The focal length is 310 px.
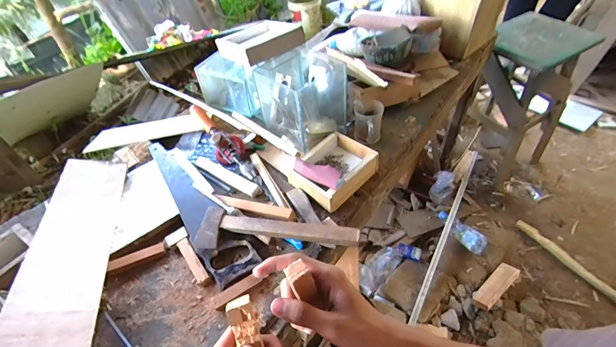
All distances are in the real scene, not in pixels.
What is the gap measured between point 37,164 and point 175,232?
7.189 feet

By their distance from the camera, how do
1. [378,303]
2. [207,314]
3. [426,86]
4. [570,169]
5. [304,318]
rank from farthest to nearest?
[570,169]
[378,303]
[426,86]
[207,314]
[304,318]

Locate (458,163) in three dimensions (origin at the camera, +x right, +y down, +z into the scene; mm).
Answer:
(821, -52, 1708)

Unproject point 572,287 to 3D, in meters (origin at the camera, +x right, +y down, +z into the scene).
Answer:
(1.070, 0.459, 1.269)

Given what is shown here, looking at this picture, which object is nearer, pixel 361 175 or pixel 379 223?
pixel 361 175

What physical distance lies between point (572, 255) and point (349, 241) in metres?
1.334

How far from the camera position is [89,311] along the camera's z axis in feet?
1.543

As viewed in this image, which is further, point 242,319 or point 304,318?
point 304,318

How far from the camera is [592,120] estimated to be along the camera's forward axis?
6.750 ft

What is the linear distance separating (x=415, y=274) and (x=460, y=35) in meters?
0.907

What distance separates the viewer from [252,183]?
0.718m

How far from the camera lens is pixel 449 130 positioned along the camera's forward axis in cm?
149.7

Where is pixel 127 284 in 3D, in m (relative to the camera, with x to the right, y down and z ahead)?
(-0.338, 0.208, 0.587)

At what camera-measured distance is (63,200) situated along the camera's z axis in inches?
24.74

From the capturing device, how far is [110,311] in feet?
1.800

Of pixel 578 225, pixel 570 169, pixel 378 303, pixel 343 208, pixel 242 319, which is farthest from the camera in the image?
pixel 570 169

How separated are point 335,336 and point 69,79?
8.230 feet

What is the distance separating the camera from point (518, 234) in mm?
1437

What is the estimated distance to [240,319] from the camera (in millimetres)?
261

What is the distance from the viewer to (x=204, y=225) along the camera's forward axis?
2.025 ft

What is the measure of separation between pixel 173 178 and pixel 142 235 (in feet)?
0.485

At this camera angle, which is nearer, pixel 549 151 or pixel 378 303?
pixel 378 303

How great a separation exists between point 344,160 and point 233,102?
401 millimetres
